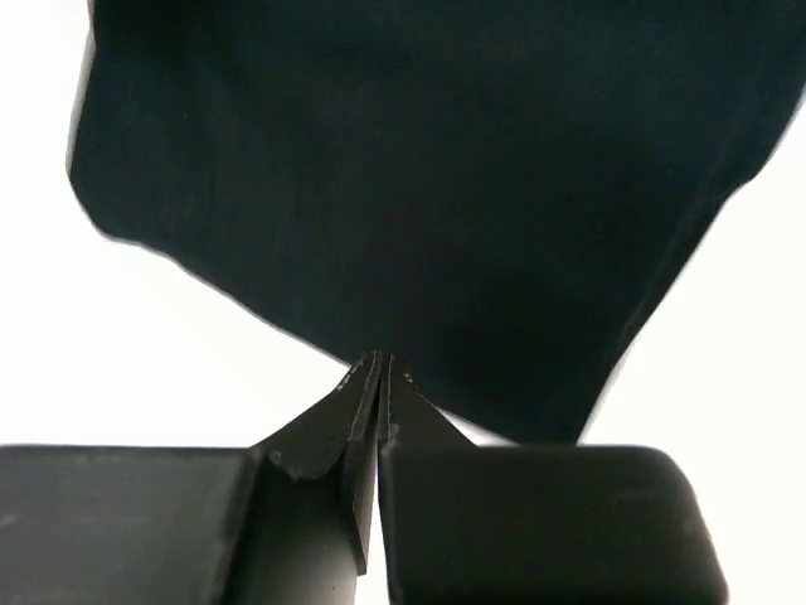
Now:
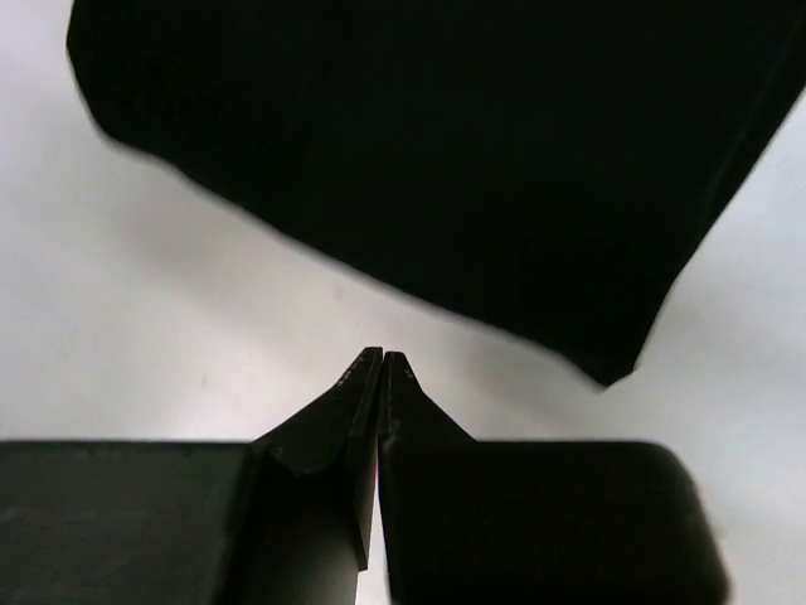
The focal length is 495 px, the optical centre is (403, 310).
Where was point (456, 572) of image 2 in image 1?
on the gripper
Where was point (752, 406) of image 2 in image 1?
hidden
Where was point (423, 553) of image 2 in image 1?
on the gripper
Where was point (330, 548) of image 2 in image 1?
on the gripper
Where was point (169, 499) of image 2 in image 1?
on the gripper
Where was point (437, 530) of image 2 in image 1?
on the gripper
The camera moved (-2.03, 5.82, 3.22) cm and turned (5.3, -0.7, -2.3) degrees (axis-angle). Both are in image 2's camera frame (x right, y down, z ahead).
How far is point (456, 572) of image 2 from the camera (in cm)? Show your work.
Match in image 1: it moves with the camera, so can't triangulate
Depth by eye: about 2.9 cm
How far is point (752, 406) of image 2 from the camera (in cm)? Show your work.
Match in image 1: hidden, so can't triangulate
Depth by eye: about 19.6 cm
